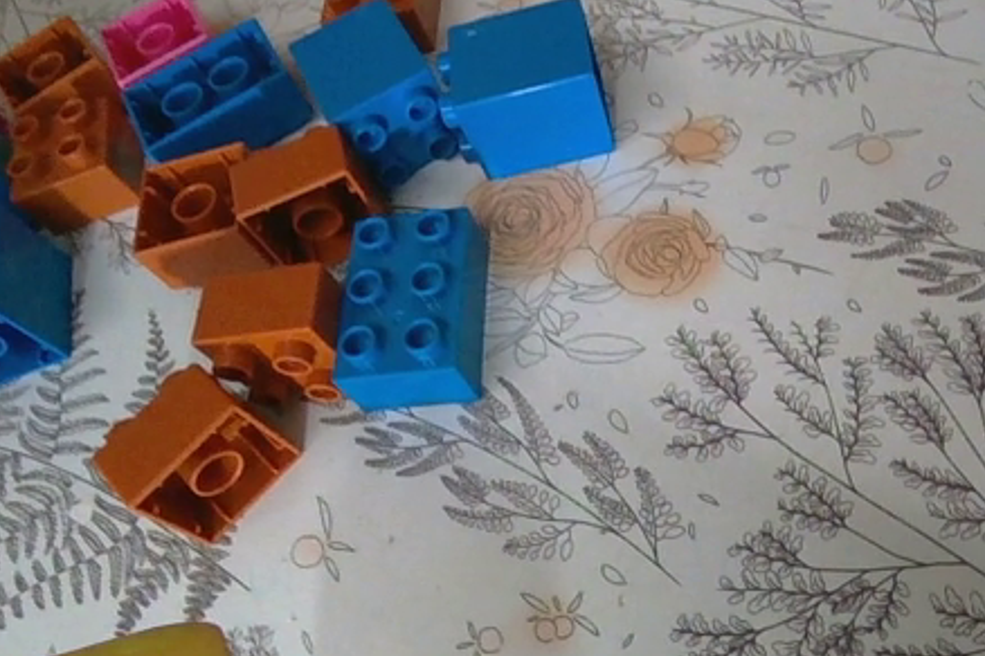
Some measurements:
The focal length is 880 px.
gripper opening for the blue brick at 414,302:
35 mm
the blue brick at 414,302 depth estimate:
217 mm
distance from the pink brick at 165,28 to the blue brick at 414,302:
151 mm
